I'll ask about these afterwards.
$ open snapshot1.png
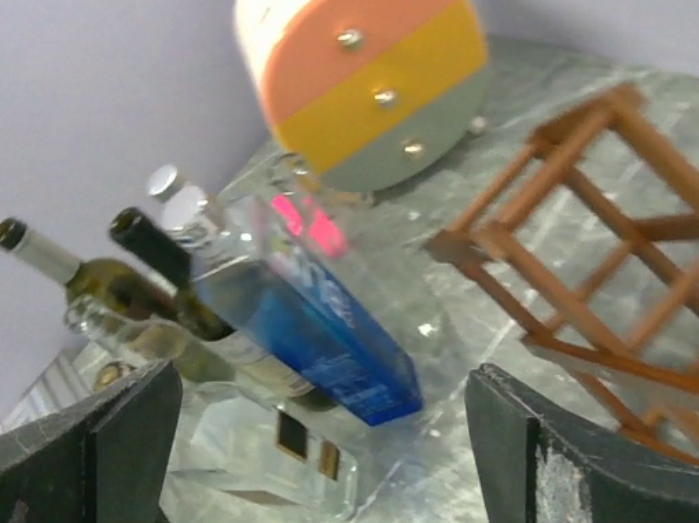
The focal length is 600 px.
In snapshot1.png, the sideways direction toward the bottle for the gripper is left.
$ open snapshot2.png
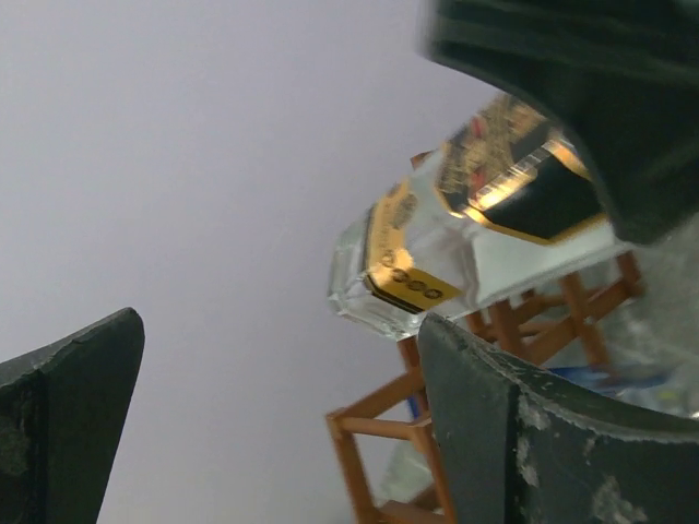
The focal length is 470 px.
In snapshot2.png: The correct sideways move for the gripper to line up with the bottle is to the right.
